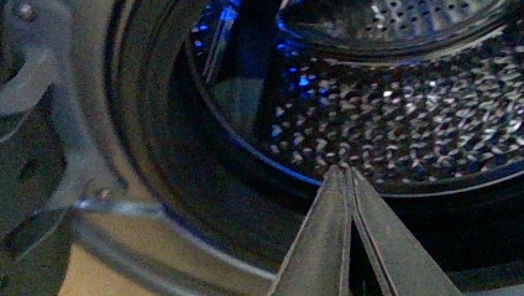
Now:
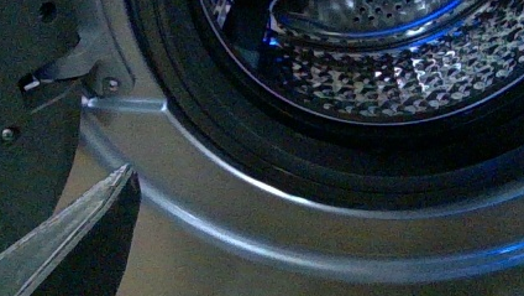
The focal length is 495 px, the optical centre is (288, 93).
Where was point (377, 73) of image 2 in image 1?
[386, 93]
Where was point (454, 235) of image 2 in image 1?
out of view
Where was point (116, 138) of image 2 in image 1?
[110, 235]
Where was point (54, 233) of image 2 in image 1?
on the gripper
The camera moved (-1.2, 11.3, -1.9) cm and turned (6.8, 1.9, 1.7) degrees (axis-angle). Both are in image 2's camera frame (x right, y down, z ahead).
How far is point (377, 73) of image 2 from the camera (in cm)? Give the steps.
Match in image 1: (386, 93)
Lens distortion: small
Corrected for the turn = (386, 93) rotated by (-6.8, -1.9, -1.7) degrees = (370, 149)
Disparity in y = 149 - 73 = 76 px
Pixels from centre = 149 - 93 = 56 px
Depth = (focal length * move down - pixels from centre * move ahead) / disparity = (495 * 11.3 - 56 * (-1.9)) / 76 = (5593.5 - (-106.4)) / 76 = 5699.9 / 76 = 75.0 cm
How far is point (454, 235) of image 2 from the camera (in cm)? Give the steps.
Match in image 1: out of view, so can't triangulate
Estimated depth ≈ 39.9 cm
